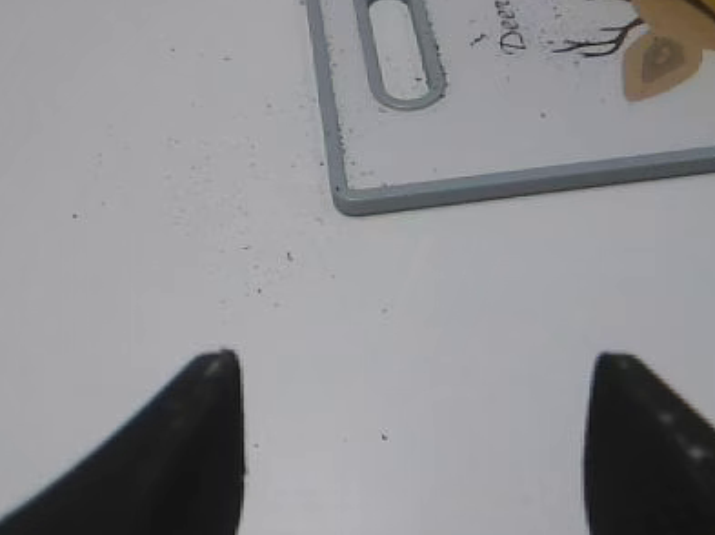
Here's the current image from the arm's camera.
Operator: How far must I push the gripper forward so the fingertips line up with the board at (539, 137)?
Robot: ~32.9 cm
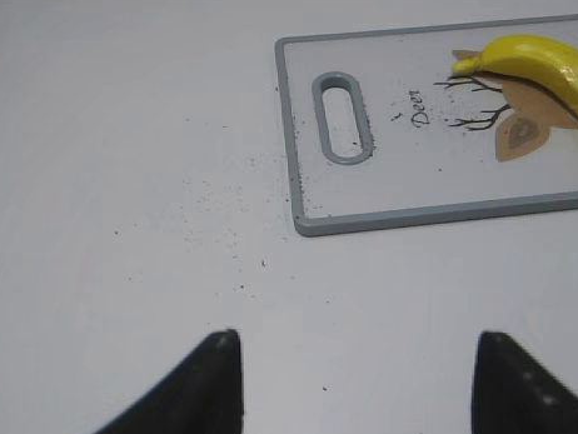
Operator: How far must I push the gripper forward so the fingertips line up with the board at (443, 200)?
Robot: ~31.4 cm
